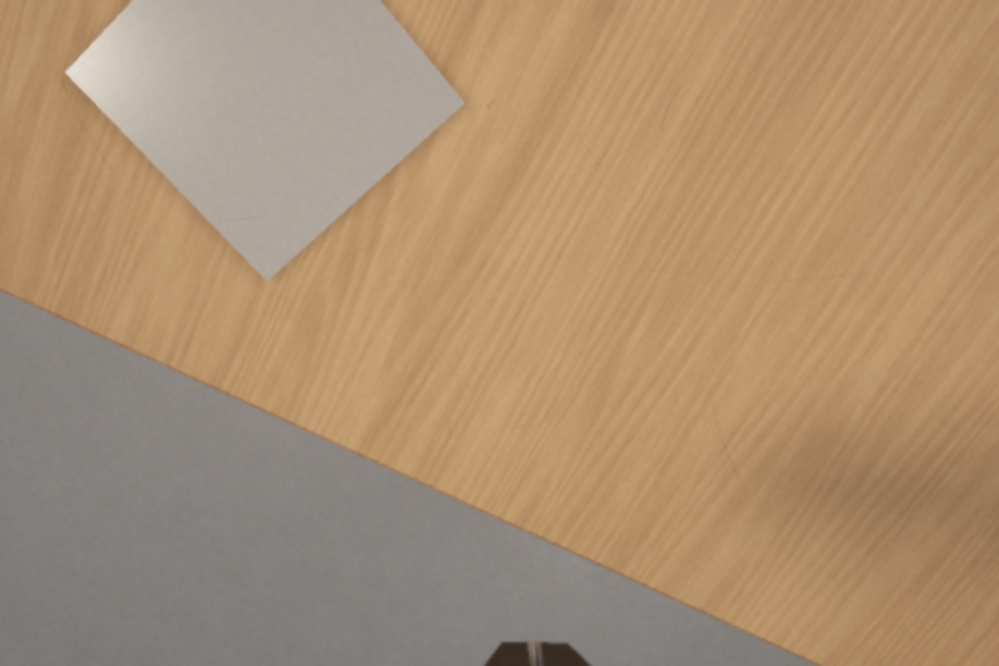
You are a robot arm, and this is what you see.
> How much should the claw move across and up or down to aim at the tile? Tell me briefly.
Go 63 mm to the left and 88 mm up.
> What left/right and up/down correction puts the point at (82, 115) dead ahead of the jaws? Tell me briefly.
The offset is 111 mm to the left and 86 mm up.
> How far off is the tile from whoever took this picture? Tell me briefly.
Estimated at 193 mm.
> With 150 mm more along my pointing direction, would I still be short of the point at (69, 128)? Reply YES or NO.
NO
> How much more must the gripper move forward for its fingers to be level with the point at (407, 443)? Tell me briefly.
Looks like 100 mm.
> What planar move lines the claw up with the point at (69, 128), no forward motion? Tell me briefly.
Just 115 mm to the left and 83 mm up.
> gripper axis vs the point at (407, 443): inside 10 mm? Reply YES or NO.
NO
